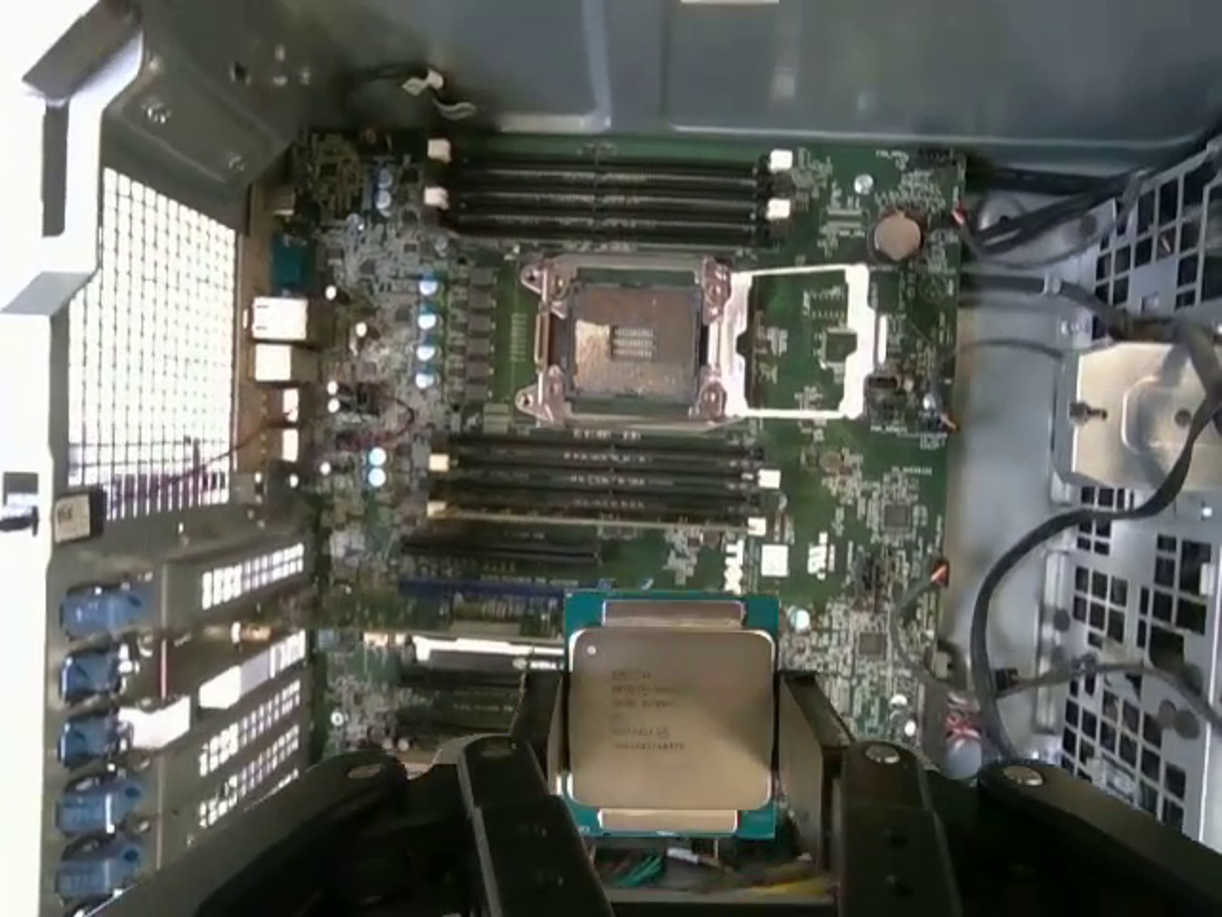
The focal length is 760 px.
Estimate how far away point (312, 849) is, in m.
0.09
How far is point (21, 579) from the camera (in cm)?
19.9
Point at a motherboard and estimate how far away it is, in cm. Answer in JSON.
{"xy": [625, 363], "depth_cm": 33.9}
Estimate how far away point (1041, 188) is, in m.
0.35
